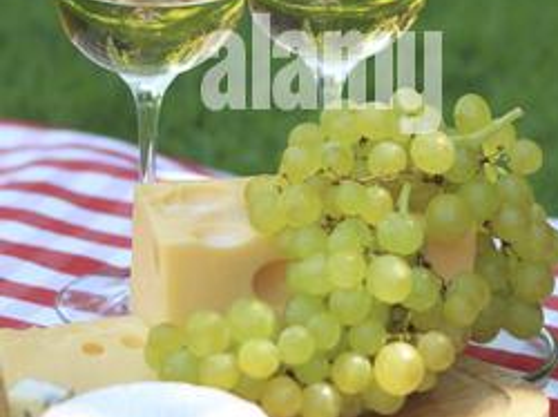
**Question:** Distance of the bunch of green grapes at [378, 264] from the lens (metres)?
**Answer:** 1.173m.

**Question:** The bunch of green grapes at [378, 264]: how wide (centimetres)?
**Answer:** 10.2cm.

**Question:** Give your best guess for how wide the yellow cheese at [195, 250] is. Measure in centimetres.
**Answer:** 6.3cm.

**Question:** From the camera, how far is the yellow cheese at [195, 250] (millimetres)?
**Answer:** 1197mm.

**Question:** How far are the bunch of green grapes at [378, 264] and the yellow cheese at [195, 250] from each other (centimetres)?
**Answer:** 7.1cm.

